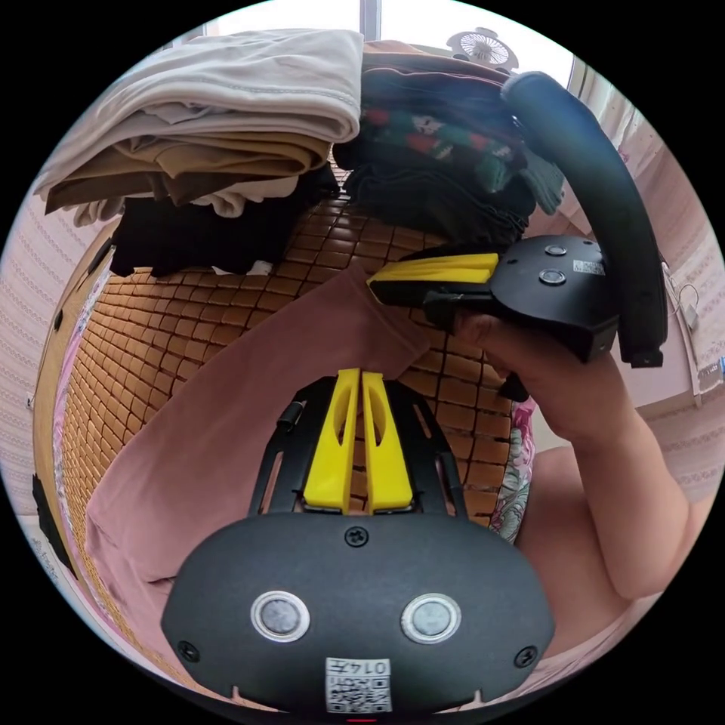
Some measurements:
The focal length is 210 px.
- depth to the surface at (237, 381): 21.4 cm
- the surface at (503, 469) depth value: 19.2 cm
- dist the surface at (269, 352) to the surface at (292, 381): 4.4 cm
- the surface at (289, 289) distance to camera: 24.9 cm
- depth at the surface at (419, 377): 22.0 cm
